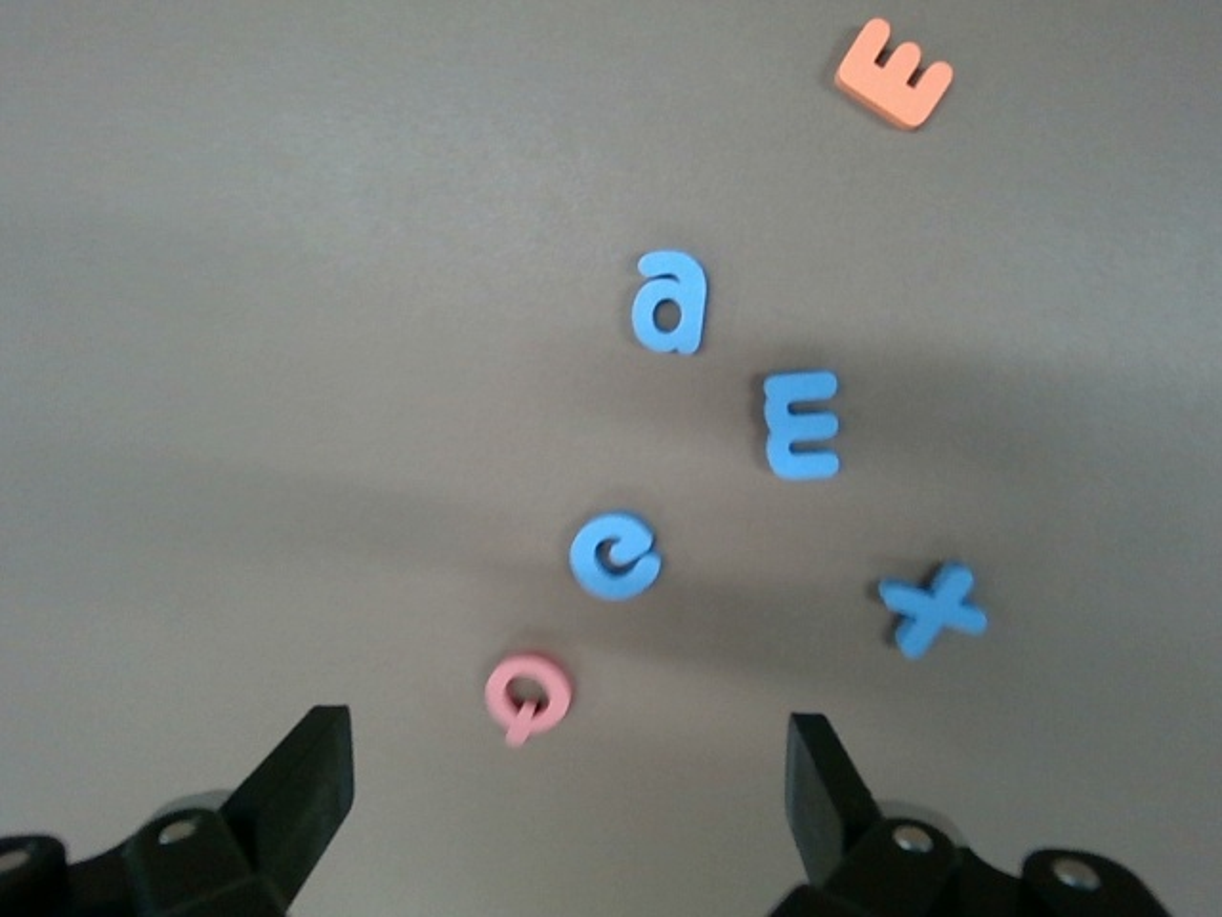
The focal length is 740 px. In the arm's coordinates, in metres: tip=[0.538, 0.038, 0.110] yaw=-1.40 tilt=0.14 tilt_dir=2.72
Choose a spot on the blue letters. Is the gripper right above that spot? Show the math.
Blue letters: at (613, 556)
Where the gripper would land: (612, 572)
Error right in the image ≈ 0.000 m
Error up in the image ≈ 0.006 m
Image right, in the arm's axes = (cos(yaw), sin(yaw)) = (cos(-1.40), sin(-1.40)) = (0.170, -0.985)
Image up, in the arm's axes = (-sin(yaw), cos(yaw)) = (0.985, 0.170)
Move = error right × image right + error up × image up = 0.000 × (0.170, -0.985) + 0.006 × (0.985, 0.170) = (0.006, 0.001) m
Target = tip + move = (0.538, 0.038) + (0.006, 0.001) = (0.544, 0.039) m
Distance to move = √(0.006² + 0.001²) = 0.006 m
Lined up (within 0.02 m)? 0.006 < 0.02, so yes
